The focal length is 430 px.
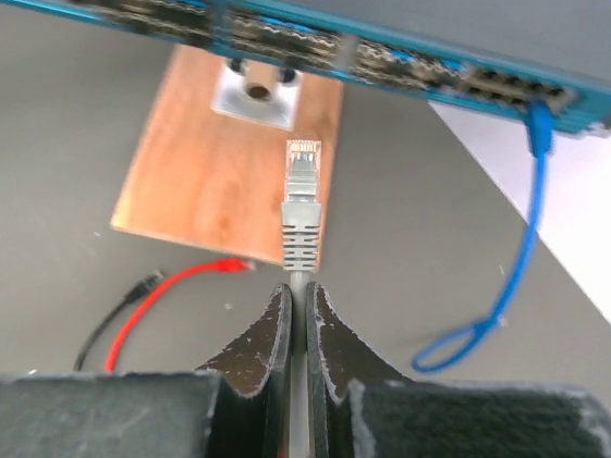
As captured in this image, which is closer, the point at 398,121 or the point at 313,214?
the point at 313,214

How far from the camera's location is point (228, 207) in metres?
0.479

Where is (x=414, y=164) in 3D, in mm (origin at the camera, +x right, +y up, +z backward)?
(146, 86, -573)

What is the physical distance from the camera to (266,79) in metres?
0.465

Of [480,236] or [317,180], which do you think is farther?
[480,236]

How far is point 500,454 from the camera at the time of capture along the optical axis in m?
0.033

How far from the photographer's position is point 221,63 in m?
0.555

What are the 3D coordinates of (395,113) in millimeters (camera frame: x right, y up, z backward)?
(127, 162, -600)

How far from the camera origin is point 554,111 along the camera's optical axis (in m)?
0.257

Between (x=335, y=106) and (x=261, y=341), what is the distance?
508mm

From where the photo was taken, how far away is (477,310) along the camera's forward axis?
50.9 cm

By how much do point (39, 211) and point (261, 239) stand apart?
23.1cm

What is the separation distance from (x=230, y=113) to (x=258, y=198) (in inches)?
4.66

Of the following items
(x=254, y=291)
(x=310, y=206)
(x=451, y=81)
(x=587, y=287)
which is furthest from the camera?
(x=587, y=287)

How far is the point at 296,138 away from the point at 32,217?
303mm

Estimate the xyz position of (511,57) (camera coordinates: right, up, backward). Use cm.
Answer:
(11.1, 9.2, -22.7)

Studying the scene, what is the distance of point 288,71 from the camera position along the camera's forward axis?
0.518 m

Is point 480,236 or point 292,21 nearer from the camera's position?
point 292,21

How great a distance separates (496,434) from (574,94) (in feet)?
0.880

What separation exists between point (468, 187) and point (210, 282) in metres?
0.364

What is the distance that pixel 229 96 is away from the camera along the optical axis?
535 millimetres

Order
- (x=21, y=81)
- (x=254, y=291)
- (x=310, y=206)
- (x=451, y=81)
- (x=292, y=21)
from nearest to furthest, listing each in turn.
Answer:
(x=310, y=206) < (x=292, y=21) < (x=451, y=81) < (x=254, y=291) < (x=21, y=81)

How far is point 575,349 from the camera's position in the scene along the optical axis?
0.517 m
